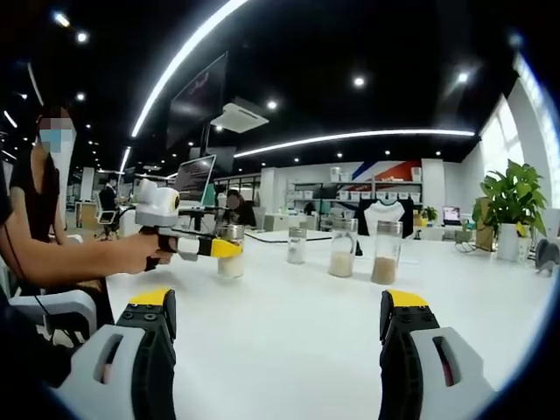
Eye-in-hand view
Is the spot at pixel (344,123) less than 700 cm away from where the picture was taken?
yep
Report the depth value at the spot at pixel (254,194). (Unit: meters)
5.876 m
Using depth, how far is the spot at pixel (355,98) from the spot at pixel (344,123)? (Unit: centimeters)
99.7 cm
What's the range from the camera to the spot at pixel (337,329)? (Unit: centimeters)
17.1 cm
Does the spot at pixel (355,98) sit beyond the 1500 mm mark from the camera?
yep
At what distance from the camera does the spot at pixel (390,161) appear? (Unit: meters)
4.430 m
